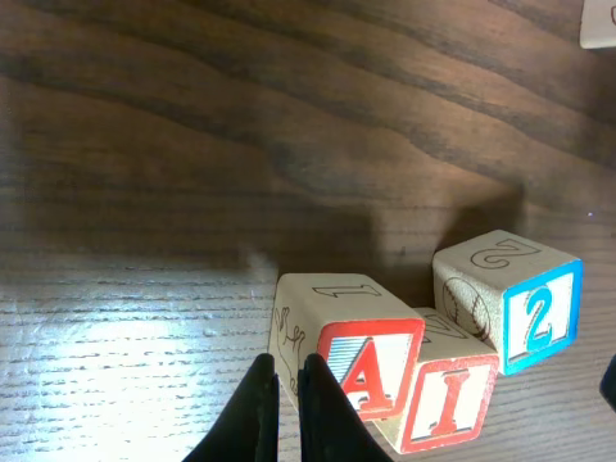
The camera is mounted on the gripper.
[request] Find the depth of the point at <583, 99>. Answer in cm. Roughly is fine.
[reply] 15 centimetres
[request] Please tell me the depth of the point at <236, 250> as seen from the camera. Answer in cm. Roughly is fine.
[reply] 11 centimetres
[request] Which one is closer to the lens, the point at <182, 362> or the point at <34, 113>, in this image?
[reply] The point at <34, 113>
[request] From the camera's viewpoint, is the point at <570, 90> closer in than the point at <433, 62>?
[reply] Nope
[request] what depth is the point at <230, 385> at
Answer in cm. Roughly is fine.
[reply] 12 centimetres
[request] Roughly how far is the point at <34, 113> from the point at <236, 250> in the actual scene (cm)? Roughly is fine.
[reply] 6 centimetres
